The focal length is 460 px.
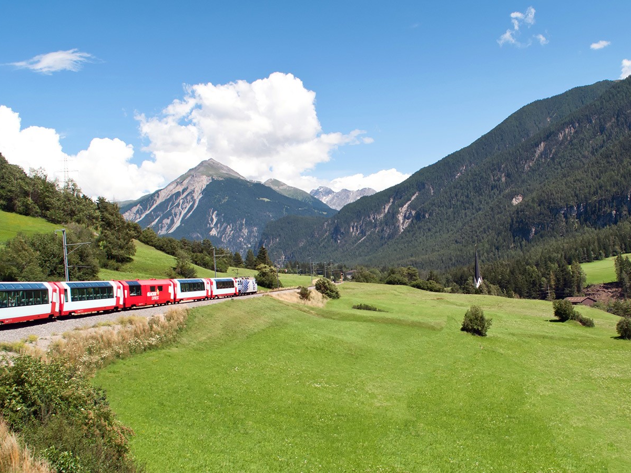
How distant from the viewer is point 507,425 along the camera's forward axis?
27368 millimetres

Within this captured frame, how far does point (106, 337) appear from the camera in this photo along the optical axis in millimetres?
28128

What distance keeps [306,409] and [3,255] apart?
5236 cm

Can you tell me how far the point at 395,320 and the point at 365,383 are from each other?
3154 centimetres

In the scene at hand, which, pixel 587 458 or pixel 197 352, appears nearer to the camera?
pixel 587 458

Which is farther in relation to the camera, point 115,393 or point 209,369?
point 209,369

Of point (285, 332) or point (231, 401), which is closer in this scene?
point (231, 401)

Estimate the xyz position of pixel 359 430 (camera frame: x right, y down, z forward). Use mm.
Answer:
(2298, 10223, 24462)

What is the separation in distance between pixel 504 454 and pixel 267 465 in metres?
12.1

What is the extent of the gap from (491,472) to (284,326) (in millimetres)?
28624

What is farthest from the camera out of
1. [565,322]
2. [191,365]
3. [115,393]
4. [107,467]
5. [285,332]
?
[565,322]

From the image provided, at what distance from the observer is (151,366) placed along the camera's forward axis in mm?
27746

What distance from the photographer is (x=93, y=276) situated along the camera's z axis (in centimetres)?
7451

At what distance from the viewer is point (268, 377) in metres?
30.5

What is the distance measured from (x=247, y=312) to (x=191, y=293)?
1879 cm

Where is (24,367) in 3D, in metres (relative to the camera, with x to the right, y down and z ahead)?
(-10.25, 4.63, 16.06)

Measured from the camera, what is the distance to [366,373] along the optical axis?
1400 inches

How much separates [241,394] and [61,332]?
1312 cm

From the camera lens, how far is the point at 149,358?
2893 cm

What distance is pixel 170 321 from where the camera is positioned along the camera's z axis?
35699 millimetres

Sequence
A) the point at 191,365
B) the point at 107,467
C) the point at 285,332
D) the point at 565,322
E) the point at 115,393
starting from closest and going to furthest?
the point at 107,467, the point at 115,393, the point at 191,365, the point at 285,332, the point at 565,322

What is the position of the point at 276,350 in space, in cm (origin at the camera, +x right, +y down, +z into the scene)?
(-322, 936, 3774)

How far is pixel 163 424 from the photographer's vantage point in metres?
21.1
